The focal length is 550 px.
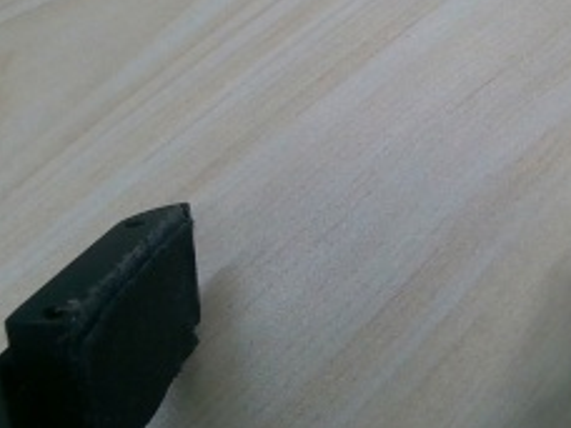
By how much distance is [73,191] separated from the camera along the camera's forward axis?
0.132 m

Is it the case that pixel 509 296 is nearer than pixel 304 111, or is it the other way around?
pixel 509 296

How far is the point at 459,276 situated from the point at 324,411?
0.124 ft

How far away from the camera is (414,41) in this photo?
0.138 meters

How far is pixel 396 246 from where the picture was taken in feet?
0.375

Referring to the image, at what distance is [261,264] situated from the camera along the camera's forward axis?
11.7cm

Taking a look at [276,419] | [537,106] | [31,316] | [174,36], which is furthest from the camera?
[174,36]

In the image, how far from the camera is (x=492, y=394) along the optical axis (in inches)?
3.87

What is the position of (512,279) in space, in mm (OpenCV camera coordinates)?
(47, 14, 107)

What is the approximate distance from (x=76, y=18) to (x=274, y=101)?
64 millimetres

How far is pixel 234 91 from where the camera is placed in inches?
5.47

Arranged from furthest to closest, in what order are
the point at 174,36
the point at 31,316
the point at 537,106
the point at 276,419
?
the point at 174,36 > the point at 537,106 > the point at 276,419 > the point at 31,316

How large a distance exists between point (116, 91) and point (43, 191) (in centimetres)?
3.1

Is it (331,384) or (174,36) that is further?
(174,36)

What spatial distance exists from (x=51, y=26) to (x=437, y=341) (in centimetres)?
13.2

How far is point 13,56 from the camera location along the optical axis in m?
0.154

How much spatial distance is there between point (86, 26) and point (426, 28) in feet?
0.303

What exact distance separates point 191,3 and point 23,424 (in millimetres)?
120

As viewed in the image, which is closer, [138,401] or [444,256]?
[138,401]

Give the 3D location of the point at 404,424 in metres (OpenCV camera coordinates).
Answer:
(0.022, 0.039, 0.099)

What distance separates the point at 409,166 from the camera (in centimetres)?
12.2

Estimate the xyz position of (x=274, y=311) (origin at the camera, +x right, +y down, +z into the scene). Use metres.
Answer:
(-0.002, 0.020, 0.112)

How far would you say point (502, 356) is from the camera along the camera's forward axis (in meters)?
0.101
